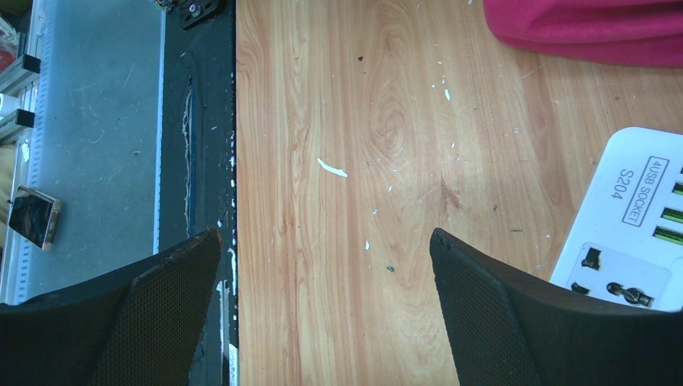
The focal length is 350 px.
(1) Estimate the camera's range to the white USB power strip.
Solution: 6.5 inches.
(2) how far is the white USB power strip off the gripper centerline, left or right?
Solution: 5.5 inches to the right.
